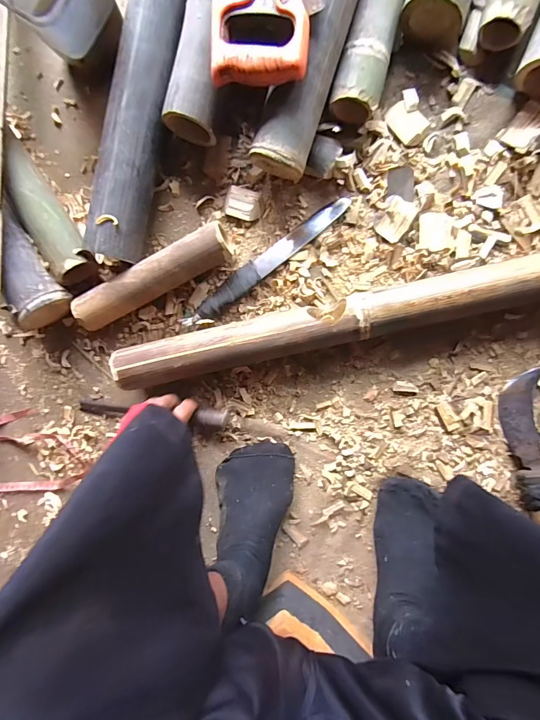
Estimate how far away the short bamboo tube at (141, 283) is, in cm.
53.5
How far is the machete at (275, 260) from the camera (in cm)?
52.6
